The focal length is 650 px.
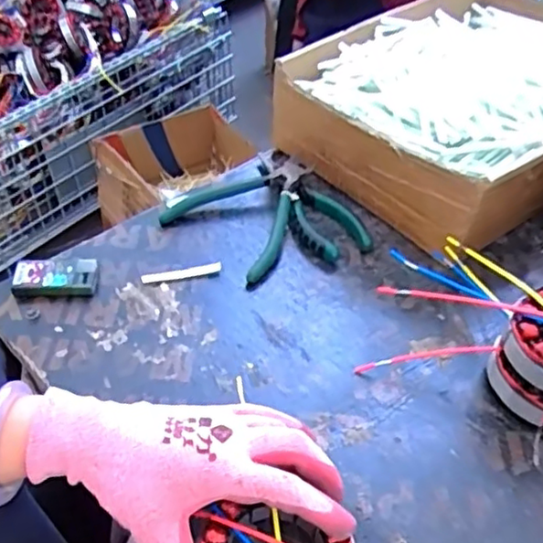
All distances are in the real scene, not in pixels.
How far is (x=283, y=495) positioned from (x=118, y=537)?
1.562ft

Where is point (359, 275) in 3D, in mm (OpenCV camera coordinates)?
(73, 4, 557)

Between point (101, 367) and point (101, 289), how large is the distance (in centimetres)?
8.1

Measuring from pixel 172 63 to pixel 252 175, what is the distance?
846 mm

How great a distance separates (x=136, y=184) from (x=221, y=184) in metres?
0.57

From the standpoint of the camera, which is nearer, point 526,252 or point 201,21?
point 526,252

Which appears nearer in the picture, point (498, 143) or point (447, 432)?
point (447, 432)

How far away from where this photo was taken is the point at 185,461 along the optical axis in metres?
0.34

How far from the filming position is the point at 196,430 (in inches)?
13.77

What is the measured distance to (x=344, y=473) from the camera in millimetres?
418

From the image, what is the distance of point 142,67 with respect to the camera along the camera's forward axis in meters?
1.33

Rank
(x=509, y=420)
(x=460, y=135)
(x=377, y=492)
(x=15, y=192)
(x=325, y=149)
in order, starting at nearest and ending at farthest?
(x=377, y=492) < (x=509, y=420) < (x=460, y=135) < (x=325, y=149) < (x=15, y=192)

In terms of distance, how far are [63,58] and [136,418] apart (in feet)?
3.62

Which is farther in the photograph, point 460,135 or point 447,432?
point 460,135

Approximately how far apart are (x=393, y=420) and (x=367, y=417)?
0.02 metres

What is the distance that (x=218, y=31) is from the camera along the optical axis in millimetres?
1436

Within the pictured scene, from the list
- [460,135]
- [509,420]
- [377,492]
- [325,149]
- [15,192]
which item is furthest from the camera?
[15,192]

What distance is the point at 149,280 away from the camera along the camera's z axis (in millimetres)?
536

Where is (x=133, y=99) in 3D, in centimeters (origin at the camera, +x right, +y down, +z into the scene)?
(-28.2, -34.6, 132.1)

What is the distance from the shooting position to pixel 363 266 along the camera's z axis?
1.855 ft

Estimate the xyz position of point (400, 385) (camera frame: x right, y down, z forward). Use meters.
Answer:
(0.094, 0.084, 0.479)

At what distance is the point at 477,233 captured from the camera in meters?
0.56

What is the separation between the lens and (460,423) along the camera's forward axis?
1.501 feet
